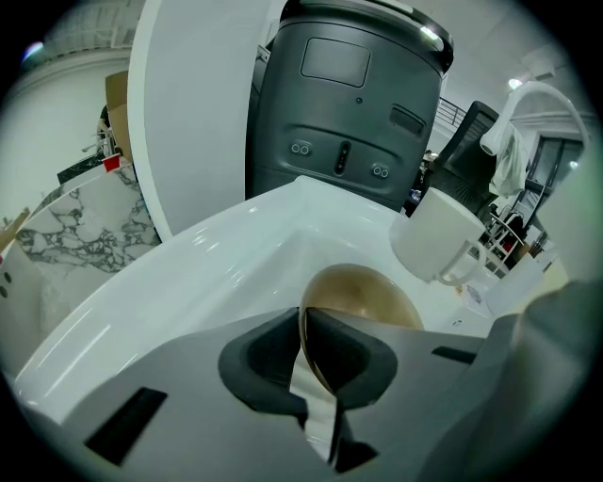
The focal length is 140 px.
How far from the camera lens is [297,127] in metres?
0.32

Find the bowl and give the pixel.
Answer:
(366, 295)

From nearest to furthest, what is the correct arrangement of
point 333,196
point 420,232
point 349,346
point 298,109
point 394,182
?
point 349,346
point 420,232
point 333,196
point 298,109
point 394,182

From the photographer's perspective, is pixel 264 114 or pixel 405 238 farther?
pixel 264 114

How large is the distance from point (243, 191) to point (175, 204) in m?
0.21

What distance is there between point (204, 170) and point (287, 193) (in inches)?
8.76

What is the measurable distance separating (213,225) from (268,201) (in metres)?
0.08

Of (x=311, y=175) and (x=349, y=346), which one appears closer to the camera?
(x=349, y=346)

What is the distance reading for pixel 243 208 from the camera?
0.15m

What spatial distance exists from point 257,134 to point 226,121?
0.409ft

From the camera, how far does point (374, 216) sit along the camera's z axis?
20.5 cm

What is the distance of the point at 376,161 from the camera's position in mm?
339

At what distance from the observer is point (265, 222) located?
16.1 cm

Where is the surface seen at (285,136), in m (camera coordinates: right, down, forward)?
(-0.044, -0.283, 0.339)

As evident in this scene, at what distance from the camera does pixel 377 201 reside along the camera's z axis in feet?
1.34

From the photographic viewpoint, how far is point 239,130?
29.0 cm

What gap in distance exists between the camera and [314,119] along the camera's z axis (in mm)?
299

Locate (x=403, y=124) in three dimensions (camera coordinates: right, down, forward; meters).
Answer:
(0.272, -0.307, 0.267)
